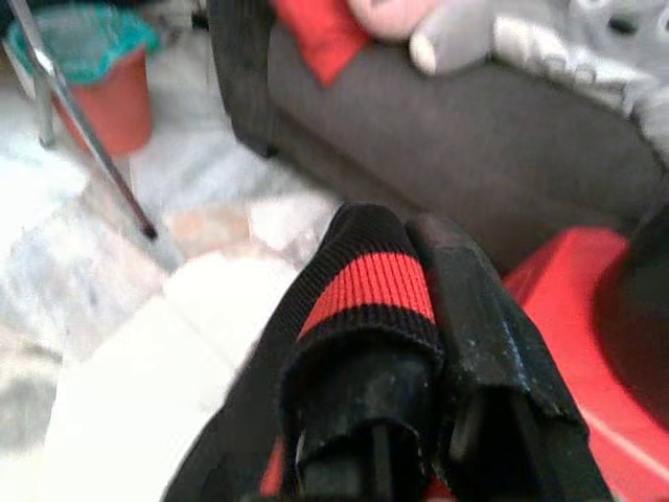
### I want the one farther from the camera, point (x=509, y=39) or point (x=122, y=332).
point (x=122, y=332)

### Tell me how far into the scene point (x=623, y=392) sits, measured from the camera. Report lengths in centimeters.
43.3 cm

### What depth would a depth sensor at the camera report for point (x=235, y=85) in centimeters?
98.9 cm

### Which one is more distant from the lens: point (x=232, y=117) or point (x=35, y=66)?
point (x=232, y=117)

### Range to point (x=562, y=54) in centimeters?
66.9 cm

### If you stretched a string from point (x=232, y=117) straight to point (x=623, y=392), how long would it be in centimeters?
97.7 cm

